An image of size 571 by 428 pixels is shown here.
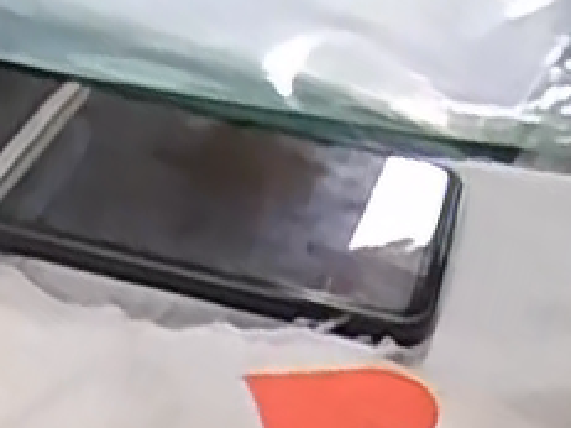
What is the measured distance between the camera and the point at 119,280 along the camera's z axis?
15.95 inches

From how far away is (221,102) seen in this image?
1.608ft

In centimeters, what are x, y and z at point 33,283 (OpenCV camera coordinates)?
(-6.8, 1.9, 40.2)

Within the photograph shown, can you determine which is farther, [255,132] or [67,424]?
[255,132]

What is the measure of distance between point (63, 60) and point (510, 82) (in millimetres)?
154

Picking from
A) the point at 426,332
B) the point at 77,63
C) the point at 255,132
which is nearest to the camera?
the point at 426,332

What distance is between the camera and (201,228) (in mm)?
419

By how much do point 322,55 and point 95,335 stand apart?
0.153m

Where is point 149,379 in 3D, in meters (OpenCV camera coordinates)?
(-0.034, 0.041, 0.372)

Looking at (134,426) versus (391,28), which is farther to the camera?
(391,28)

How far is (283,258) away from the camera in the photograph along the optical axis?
412mm

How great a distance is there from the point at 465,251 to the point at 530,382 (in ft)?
0.192

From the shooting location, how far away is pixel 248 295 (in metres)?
0.402

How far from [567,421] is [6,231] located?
0.521 ft

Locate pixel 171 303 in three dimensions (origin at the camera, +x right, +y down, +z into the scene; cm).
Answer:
(-3.1, 2.4, 40.4)

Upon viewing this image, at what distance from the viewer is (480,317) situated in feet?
1.333

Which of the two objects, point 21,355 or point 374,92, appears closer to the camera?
point 21,355

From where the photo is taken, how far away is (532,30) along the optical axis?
533mm

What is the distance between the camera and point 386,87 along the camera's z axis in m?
0.500

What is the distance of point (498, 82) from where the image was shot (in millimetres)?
507

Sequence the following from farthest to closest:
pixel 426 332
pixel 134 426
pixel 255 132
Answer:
1. pixel 255 132
2. pixel 426 332
3. pixel 134 426

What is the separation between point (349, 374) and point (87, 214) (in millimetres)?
90

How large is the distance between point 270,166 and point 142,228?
5.1 cm
